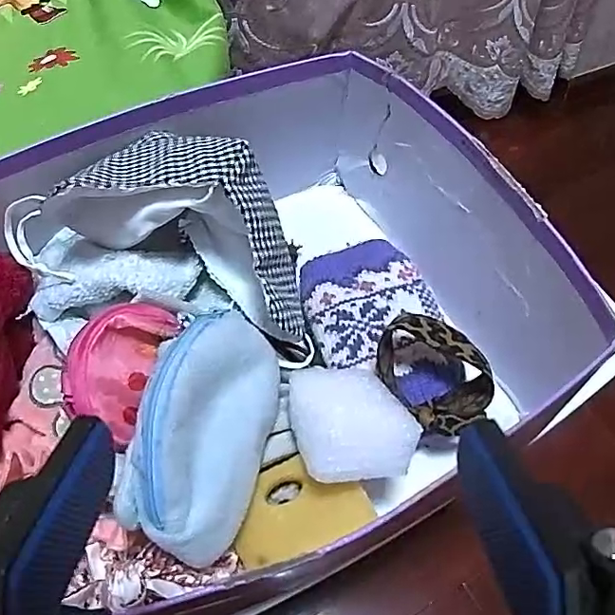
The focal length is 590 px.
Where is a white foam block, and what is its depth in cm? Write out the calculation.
Pixel: (349, 422)
Opposite edges: (291, 427), (415, 420)
Size in pixels = √((415 − 291)² + (427 − 420)²) = 124 px
Physical size ≈ 5.7 cm
Depth = focal length × physical size / size in pixels = 590 × 5.7 / 124 = 27.1 cm
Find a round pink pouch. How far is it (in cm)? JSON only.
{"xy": [112, 361], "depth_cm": 26.4}
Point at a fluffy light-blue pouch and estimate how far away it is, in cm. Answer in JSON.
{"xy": [202, 437], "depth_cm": 23.7}
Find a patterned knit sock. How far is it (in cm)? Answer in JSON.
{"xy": [363, 294], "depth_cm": 34.1}
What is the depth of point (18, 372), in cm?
28.4
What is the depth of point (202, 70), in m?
0.35
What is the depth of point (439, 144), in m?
0.33
